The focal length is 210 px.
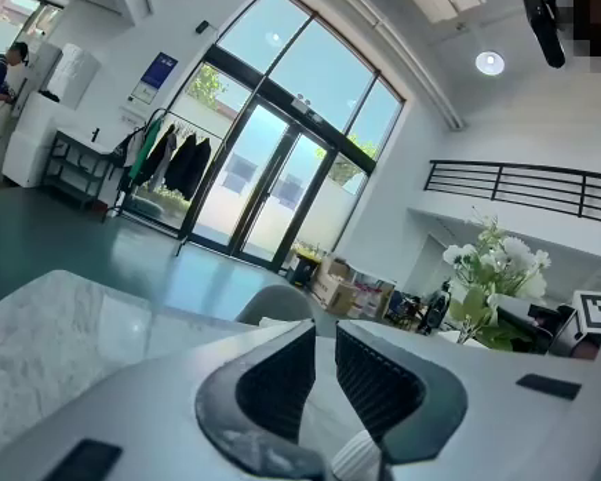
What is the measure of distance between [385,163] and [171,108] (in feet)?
12.40

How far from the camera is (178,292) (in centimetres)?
185.1

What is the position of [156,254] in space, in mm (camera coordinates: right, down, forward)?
(-1674, 183, 2228)

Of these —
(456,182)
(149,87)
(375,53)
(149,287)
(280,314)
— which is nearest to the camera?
(280,314)

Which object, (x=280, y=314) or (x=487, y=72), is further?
(x=487, y=72)

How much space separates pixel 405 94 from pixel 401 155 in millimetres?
1452

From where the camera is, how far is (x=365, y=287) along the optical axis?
12.029 feet

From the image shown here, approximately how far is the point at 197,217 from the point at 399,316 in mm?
5033

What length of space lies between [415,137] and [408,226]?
6.842 ft

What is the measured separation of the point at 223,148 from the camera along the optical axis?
2.85m

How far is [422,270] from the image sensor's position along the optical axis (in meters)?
5.38

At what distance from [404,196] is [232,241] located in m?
3.63

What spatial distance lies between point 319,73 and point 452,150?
3.47 metres

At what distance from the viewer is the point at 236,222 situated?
330.1cm

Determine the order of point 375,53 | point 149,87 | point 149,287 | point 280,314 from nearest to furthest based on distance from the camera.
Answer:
1. point 280,314
2. point 149,287
3. point 149,87
4. point 375,53

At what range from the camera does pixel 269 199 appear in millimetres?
3388

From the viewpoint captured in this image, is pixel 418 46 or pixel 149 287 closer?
pixel 149 287

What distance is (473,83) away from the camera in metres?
3.17

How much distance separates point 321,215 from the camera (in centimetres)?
384.5

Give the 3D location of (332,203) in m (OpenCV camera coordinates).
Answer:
(0.609, -0.708, 3.871)

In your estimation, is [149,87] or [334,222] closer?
[149,87]

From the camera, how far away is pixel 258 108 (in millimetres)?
2877

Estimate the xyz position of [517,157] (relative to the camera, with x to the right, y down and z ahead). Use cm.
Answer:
(403.4, -148.8, 249.7)
